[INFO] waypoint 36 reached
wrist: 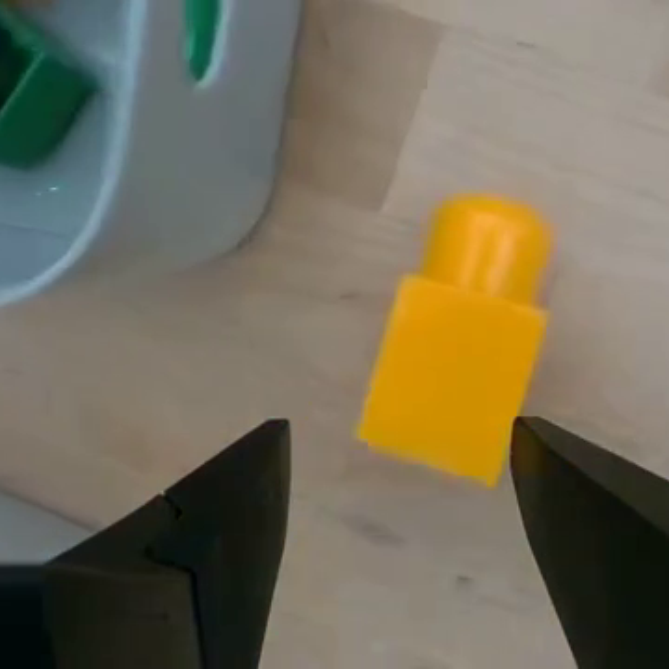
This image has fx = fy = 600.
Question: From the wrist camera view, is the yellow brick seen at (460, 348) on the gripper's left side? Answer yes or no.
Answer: no

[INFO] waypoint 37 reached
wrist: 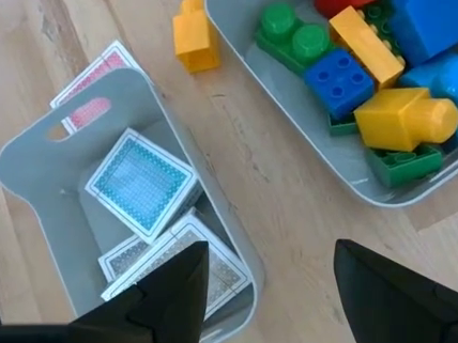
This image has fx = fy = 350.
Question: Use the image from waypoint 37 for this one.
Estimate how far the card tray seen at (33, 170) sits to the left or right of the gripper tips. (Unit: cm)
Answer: Centering the tool tip on the card tray seen at (33, 170) calls for a sideways translation of 17 centimetres left.

